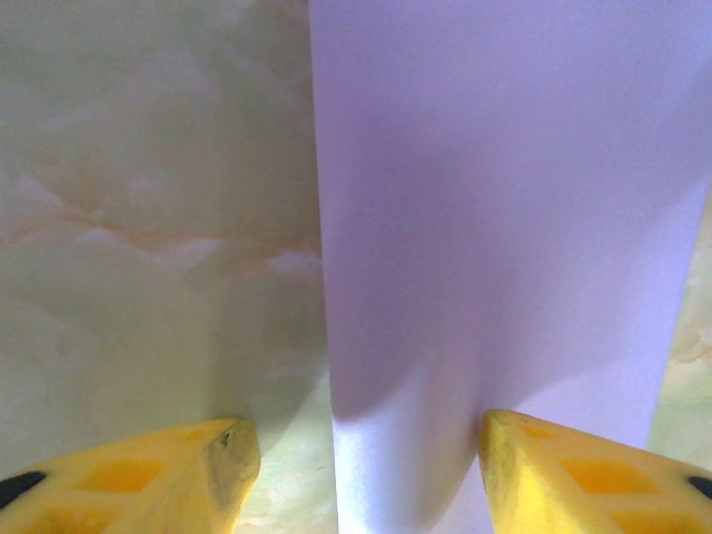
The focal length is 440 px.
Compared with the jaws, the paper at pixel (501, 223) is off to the right.
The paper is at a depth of 8.5 cm.
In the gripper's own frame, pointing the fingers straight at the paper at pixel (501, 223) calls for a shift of 2.7 cm to the right and 3.8 cm up.
